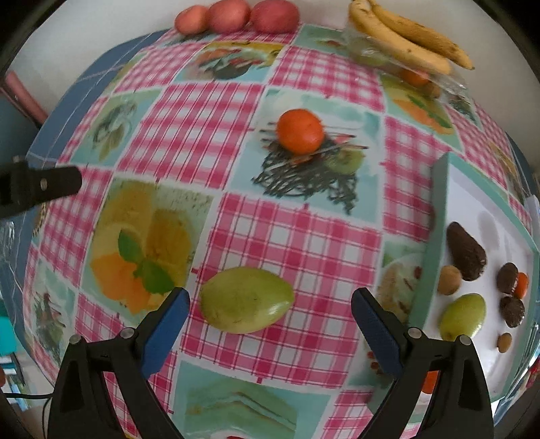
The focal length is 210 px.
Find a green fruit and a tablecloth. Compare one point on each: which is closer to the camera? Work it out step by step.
Green fruit: pixel (246, 300), depth ≈ 10.0 cm
Tablecloth: pixel (287, 236), depth ≈ 14.0 cm
Comparison: 10.0 < 14.0
Closer: green fruit
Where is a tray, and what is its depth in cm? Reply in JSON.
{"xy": [435, 236], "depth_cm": 11.9}
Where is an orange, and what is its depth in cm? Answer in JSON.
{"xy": [300, 131], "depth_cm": 13.1}
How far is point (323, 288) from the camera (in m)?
0.131
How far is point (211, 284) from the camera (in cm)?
10.7
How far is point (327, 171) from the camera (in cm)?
15.1
